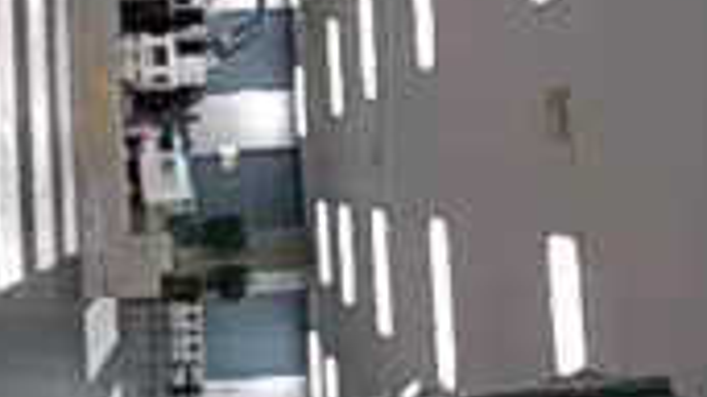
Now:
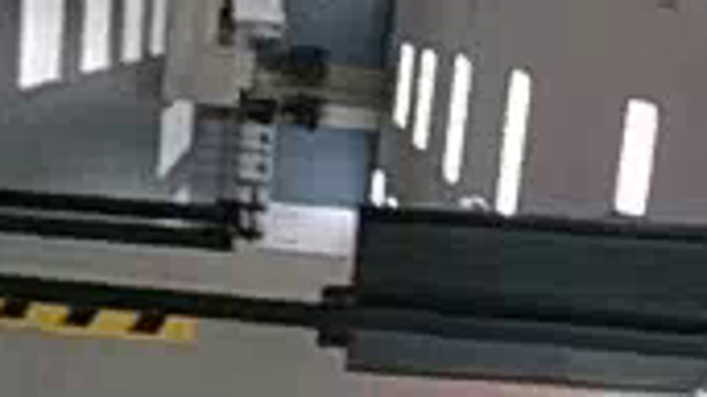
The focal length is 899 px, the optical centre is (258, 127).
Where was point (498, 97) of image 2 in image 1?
[419, 247]
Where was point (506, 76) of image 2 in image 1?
[423, 225]
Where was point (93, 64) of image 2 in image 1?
[7, 279]
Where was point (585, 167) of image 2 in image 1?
[517, 309]
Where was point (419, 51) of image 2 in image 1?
[333, 208]
